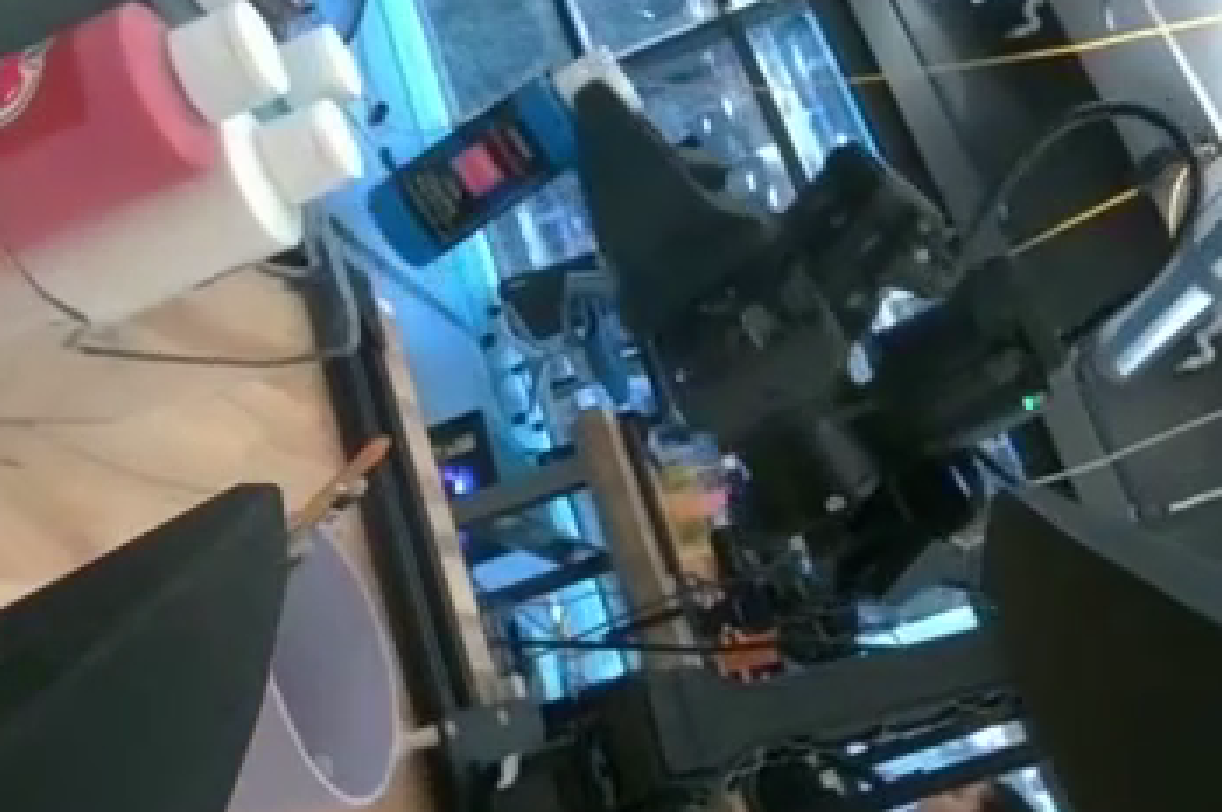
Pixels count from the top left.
If the camera stays put, does the white cap at (225, 64) need to go right or left to end up horizontally centred?
Answer:
right
Is the white cap at (225, 64) wider than a width of 4 centimeters? True or false?
Answer:
false
